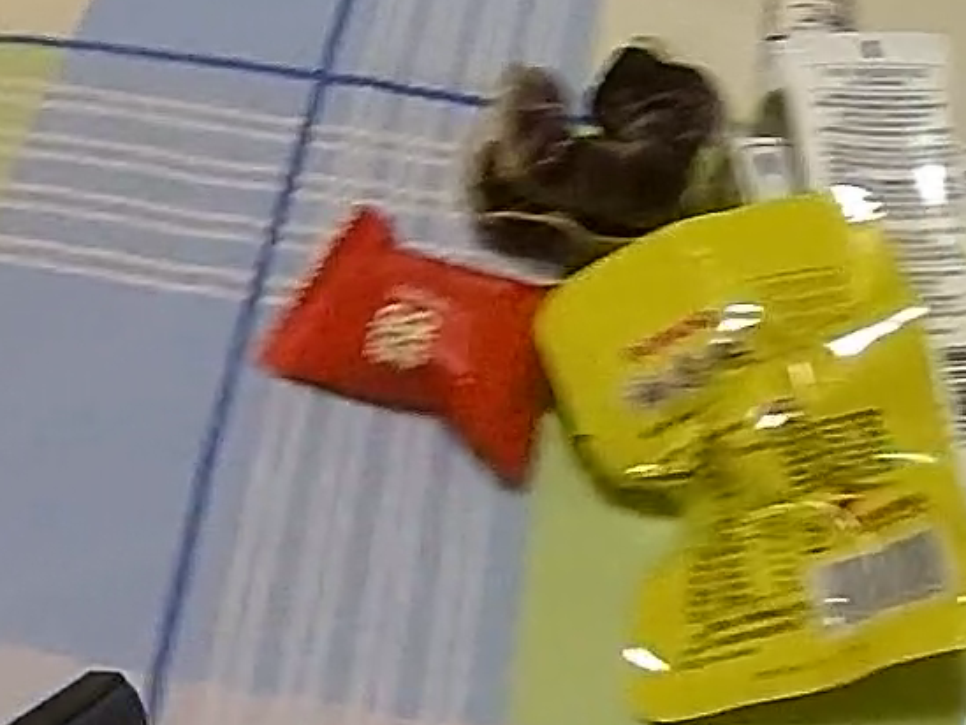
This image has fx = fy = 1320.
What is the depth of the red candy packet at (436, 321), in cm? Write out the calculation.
Actual size ≈ 3.5 cm
Endpoints: (396, 407), (463, 265)
Size in the image = √((463 - 396)² + (407 - 265)²) = 157 px
Depth = focal length · actual size / size in the image = 1320 · 3.5 / 157 = 29.4 cm
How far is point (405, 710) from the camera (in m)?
0.261
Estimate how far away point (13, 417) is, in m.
0.287
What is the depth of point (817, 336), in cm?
27.5
